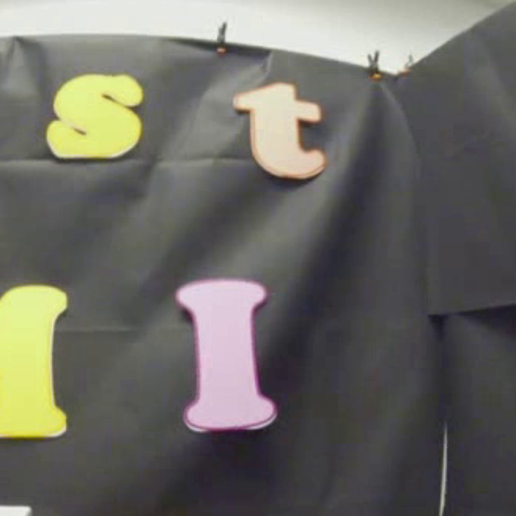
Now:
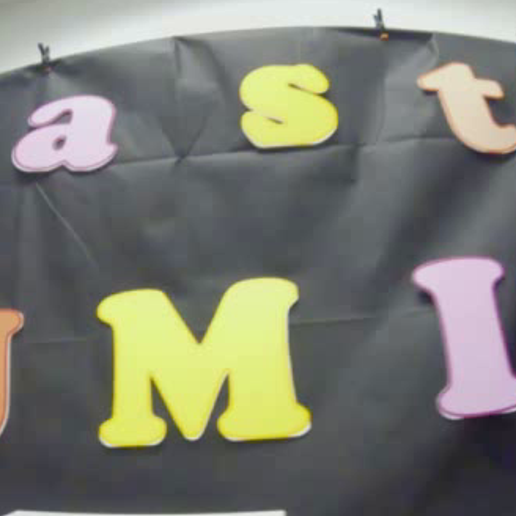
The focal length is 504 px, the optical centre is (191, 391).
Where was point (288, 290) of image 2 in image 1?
[59, 299]
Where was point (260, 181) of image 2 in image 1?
[52, 190]
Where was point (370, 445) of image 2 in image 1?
[121, 450]
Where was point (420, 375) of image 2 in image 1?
[173, 388]
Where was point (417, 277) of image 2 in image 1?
[181, 296]
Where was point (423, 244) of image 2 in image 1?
[196, 263]
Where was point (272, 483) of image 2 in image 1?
[30, 479]
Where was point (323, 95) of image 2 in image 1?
[133, 108]
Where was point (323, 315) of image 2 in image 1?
[89, 325]
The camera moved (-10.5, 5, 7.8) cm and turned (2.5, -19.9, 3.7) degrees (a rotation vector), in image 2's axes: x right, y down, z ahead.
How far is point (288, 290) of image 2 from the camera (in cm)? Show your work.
Same point in image 1: (59, 299)
Lens distortion: too large to triangulate
Depth by eye ≈ 81.2 cm
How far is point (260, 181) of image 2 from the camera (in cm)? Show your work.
Same point in image 1: (52, 190)
Lens distortion: too large to triangulate
Depth by eye ≈ 82.9 cm
